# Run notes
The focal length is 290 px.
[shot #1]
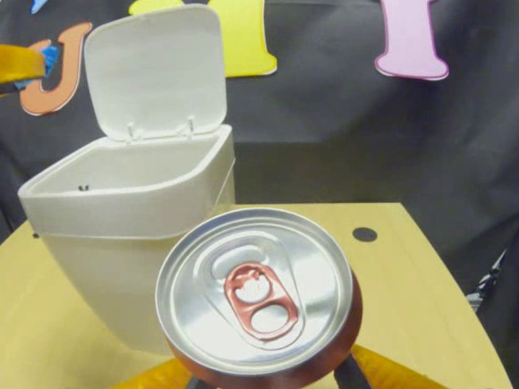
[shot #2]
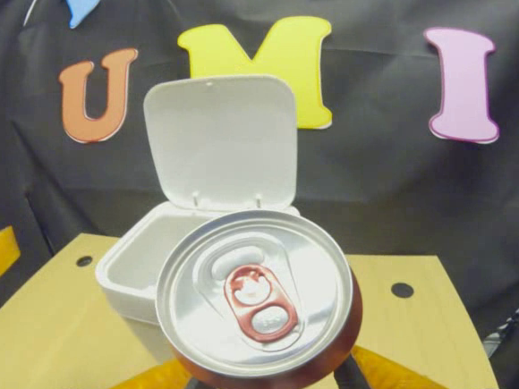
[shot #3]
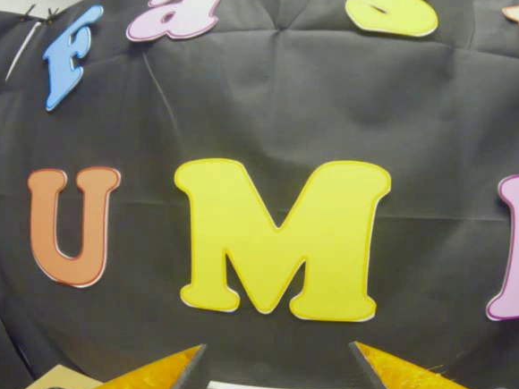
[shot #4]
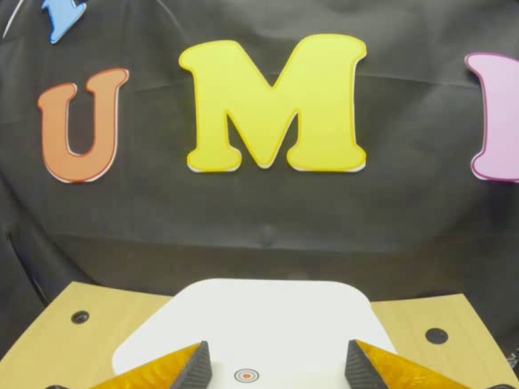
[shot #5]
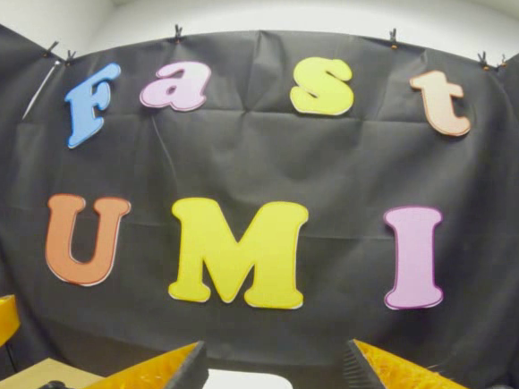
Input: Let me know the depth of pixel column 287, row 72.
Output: 0.835 meters
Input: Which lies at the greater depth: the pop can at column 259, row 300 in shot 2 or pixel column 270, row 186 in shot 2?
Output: pixel column 270, row 186 in shot 2
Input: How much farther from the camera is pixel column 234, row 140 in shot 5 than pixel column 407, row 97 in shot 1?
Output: 0.260 meters
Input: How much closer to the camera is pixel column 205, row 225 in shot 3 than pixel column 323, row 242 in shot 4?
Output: 0.081 meters
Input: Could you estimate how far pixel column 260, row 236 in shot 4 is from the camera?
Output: 0.560 meters
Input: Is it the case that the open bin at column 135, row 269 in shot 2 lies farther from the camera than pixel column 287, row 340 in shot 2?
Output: yes
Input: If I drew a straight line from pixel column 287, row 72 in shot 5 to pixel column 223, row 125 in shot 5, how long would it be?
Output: 0.290 meters
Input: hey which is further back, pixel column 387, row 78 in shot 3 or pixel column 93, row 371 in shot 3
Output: pixel column 93, row 371 in shot 3
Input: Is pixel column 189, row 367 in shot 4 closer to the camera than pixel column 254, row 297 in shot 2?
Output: no
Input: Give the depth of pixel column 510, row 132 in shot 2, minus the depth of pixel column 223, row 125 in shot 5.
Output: -0.359 meters
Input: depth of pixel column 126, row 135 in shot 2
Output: 0.677 meters
